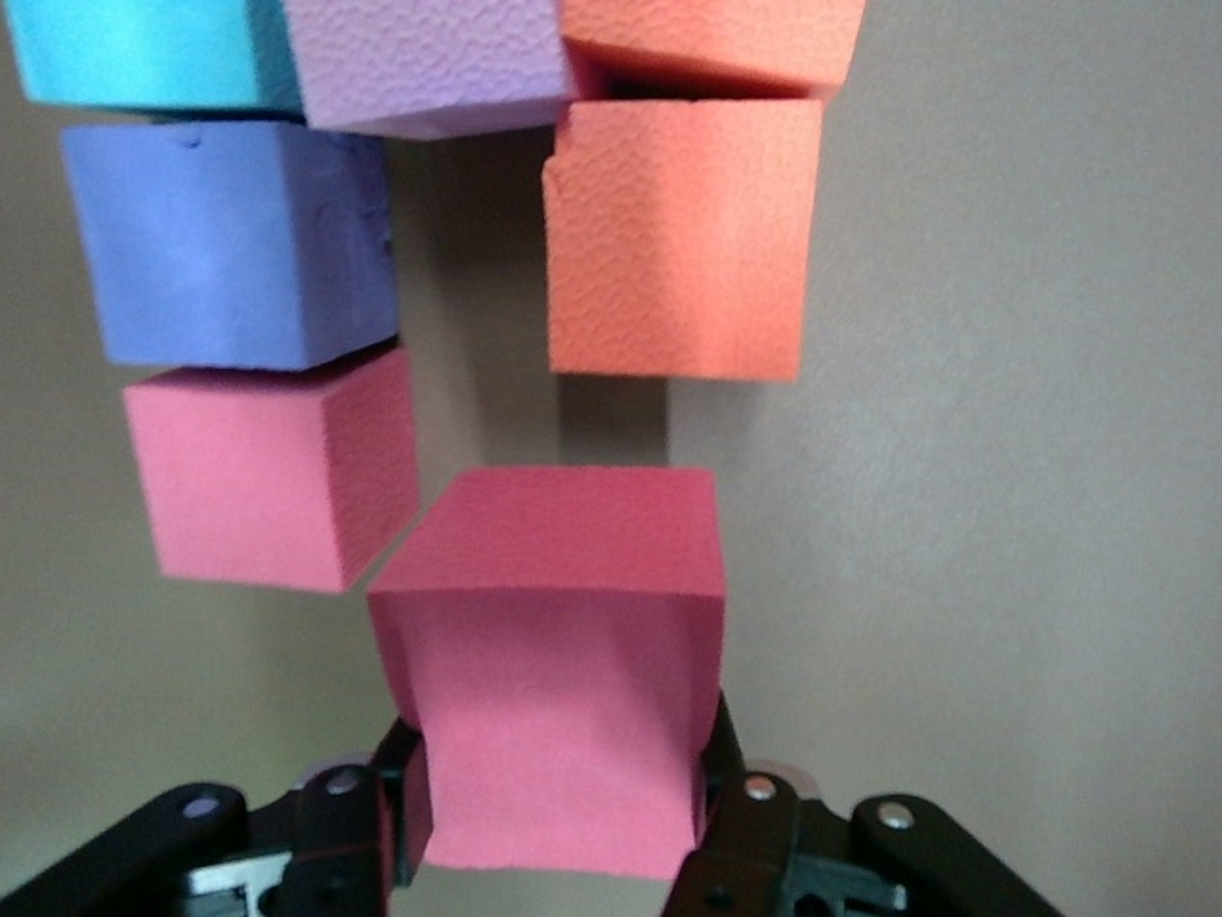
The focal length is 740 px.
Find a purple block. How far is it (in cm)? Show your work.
Location: (409, 67)
Edge pixels: (298, 69), (568, 69)
Span in pixels = 568 − 298 = 270 px
True span ≈ 6.0 cm
Distance = focal length × true span ÷ span in pixels = 740 × 6.0 ÷ 270 = 16.4 cm
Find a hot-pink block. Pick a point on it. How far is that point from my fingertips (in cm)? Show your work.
Where the fingertips would meet: at (570, 746), depth ≈ 16.4 cm
Hot-pink block: at (548, 610), depth ≈ 11.9 cm
Forward = object depth − fingertip depth = 11.9 − 16.4 = -4.5 cm
Right of the fingertips ≈ -0.1 cm
Down from the fingertips ≈ -3.9 cm
Total distance = √(forward² + right² + down²) = √((-4.5)² + (-0.1)² + (-3.9)²) = 6.0 cm
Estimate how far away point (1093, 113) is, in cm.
19.3
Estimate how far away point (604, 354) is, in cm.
17.3
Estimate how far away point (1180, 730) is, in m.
0.248
